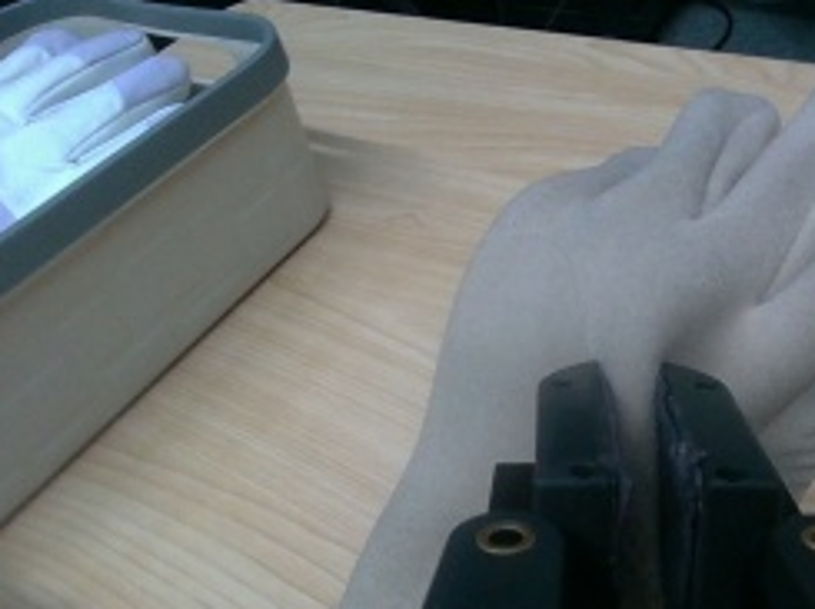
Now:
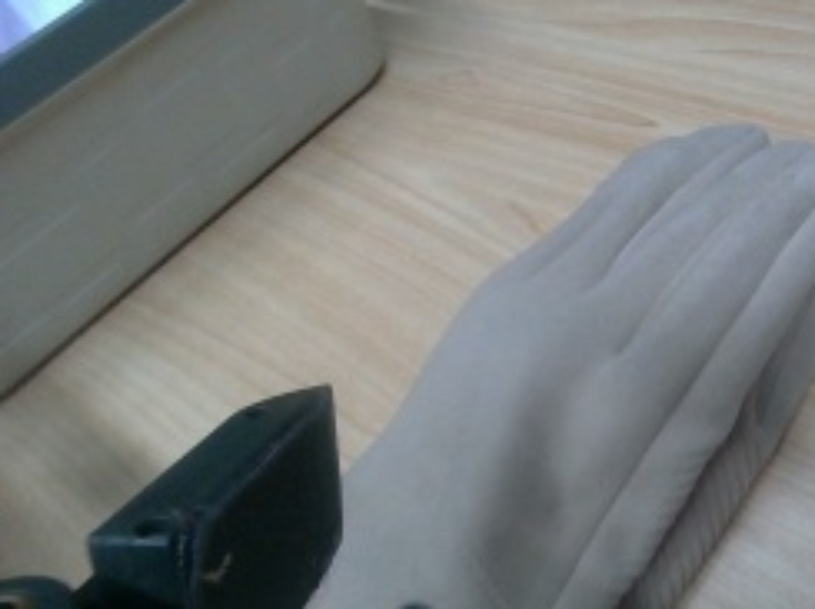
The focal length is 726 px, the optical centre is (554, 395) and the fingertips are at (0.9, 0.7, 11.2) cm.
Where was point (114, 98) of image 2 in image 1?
[101, 259]
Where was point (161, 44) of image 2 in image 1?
[145, 208]
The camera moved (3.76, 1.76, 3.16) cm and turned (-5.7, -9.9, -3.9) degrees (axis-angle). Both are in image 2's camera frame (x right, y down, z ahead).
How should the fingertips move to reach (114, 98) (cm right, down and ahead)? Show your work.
In image 1: (101, 259)
Lens distortion: small
Without the rotation = (101, 259) rotated by (5.7, 9.9, 3.9) degrees = (263, 173)
Disparity in x = 263 - 114 = 149 px
Pixels from centre = 263 - 554 = -291 px
Depth = (focal length · move right - pixels from centre · move ahead) / disparity = (726 · 3.76 - (-291) · 3.16) / 149 = (2729.76 - (-919.56)) / 149 = 3649.32 / 149 = 24.5 cm
Right of the camera ≈ -15.0 cm
Down from the camera ≈ -10.1 cm
From the fingertips = (right, down, depth) - fingertips = (-15.0, -10.1, 24.5) - (0.9, 0.7, 11.2) = (-15.9, -10.8, 13.3) cm
Between the fingers? no
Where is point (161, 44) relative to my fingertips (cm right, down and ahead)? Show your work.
In image 1: (145, 208)
Lens distortion: small
Without the rotation = (145, 208) rotated by (5.7, 9.9, 3.9) degrees = (302, 124)
Disparity in x = 302 - 161 = 141 px
Pixels from centre = 302 - 554 = -252 px
Depth = (focal length · move right - pixels from centre · move ahead) / disparity = (726 · 3.76 - (-252) · 3.16) / 141 = (2729.76 - (-796.32)) / 141 = 3526.08 / 141 = 25.0 cm
Right of the camera ≈ -13.7 cm
Down from the camera ≈ -12.2 cm
From the fingertips = (right, down, depth) - fingertips = (-13.7, -12.2, 25.0) - (0.9, 0.7, 11.2) = (-14.6, -12.9, 13.8) cm
Between the fingers? no
